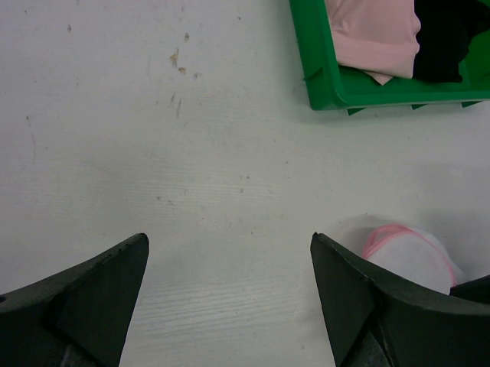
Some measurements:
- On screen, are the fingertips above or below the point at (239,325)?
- The fingertips appear above the point at (239,325) in the picture.
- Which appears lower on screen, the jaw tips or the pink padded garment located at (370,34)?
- The jaw tips are lower in the frame.
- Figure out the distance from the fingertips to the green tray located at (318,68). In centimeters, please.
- Something like 25.1 cm.
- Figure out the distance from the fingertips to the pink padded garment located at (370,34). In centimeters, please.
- Something like 35.2 cm.
